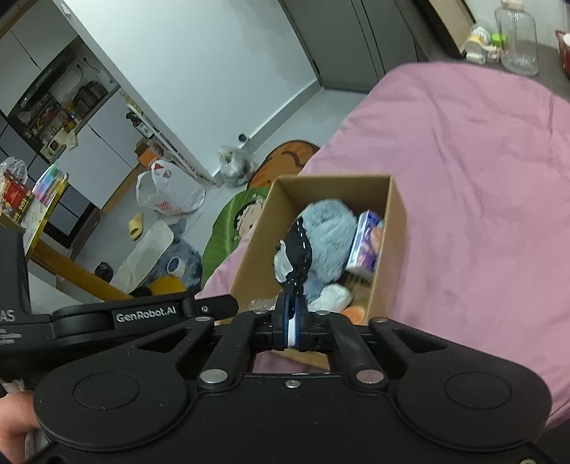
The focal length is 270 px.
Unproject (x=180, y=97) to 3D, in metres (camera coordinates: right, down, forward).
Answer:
(-0.524, -0.641, 1.044)

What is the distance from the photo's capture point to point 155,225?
4.786 ft

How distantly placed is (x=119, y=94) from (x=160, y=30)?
125.1cm

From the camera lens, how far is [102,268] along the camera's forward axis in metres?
1.42

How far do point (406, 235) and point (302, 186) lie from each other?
0.15 meters

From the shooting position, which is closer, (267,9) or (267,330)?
(267,330)

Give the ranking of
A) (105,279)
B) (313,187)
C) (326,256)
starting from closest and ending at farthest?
(326,256) < (313,187) < (105,279)

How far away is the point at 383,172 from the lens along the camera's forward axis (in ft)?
1.28

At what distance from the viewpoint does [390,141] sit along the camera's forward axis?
413 mm

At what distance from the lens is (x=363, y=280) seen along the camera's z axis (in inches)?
12.38

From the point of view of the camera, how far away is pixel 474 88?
37.6cm

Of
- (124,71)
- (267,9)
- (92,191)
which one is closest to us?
(124,71)

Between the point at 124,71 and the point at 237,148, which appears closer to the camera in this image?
the point at 124,71

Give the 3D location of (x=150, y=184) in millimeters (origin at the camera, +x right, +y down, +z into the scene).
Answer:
(-713, -254, 1188)

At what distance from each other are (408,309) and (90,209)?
2.98 metres

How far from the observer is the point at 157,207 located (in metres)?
1.31

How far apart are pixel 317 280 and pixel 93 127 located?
91.84 inches

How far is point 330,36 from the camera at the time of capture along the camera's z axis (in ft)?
3.72

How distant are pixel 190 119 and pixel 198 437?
1.33m

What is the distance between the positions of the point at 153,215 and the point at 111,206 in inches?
34.23

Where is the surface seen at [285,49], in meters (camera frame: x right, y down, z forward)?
(-0.042, -1.064, 1.263)

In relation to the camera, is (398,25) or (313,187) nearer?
(313,187)

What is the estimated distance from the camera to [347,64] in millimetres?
1248
